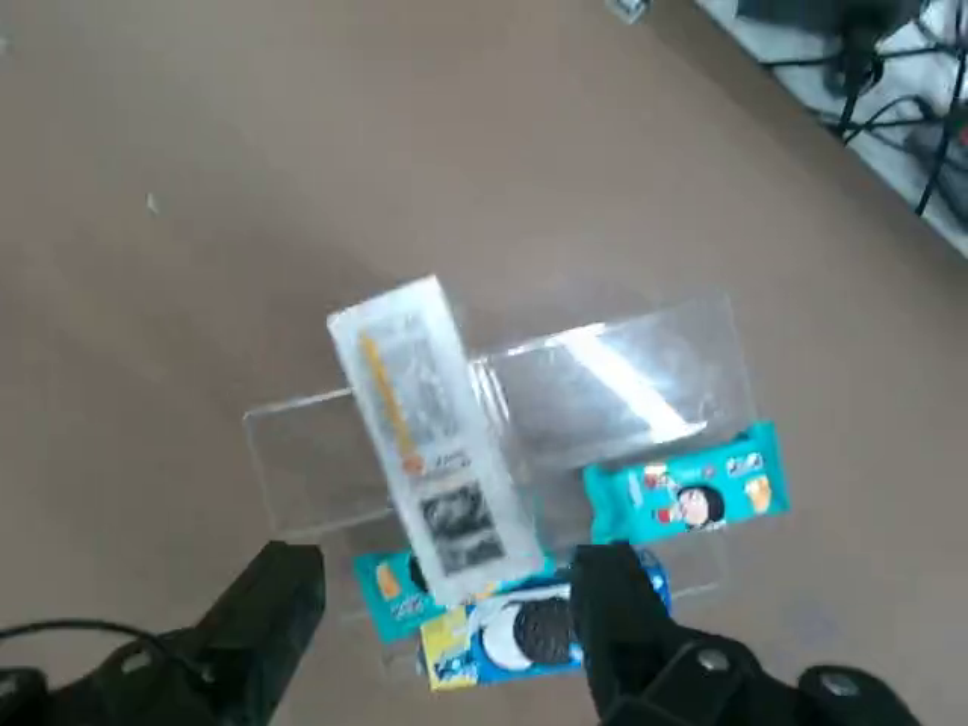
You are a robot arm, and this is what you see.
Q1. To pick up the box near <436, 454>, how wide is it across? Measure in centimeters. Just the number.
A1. 3.5

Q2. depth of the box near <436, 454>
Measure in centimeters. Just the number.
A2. 17.7

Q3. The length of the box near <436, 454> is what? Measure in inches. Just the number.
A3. 3.8

